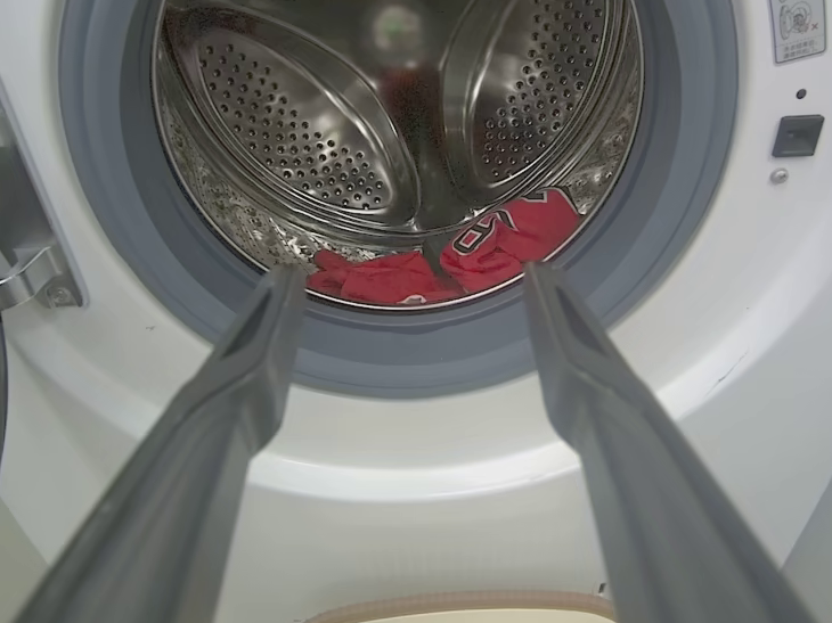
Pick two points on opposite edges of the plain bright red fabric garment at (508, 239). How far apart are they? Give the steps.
True span ≈ 12.5 cm
Edge pixels: (450, 276), (570, 200)
Span in pixels = √((570 - 450)² + (276 - 200)²) = 142 px
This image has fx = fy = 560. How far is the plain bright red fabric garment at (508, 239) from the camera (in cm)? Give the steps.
Depth = focal length · true span / span in pixels = 560 · 12.5 / 142 = 49.3 cm
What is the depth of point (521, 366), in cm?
36.3
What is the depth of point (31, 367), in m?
0.333
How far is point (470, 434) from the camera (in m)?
0.395
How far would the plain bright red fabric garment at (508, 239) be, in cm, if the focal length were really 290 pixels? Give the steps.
Depth = focal length · true span / span in pixels = 290 · 12.5 / 142 = 25.5 cm
